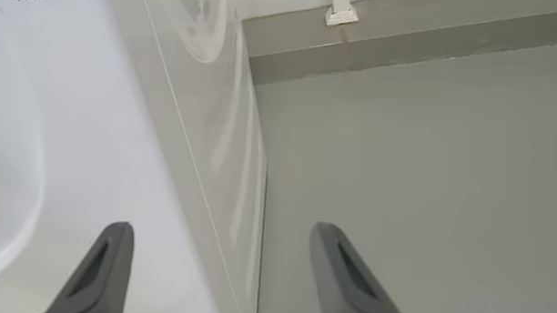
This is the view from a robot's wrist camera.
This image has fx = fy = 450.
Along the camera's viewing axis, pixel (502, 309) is 56.8 centimetres out.
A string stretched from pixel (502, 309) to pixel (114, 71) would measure 53.7 centimetres.
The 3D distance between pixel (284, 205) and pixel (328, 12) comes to 67.5 centimetres.
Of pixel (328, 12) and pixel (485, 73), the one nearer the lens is pixel (485, 73).
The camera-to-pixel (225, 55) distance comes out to 53.9 centimetres.
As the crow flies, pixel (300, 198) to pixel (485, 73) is 52.9 centimetres.
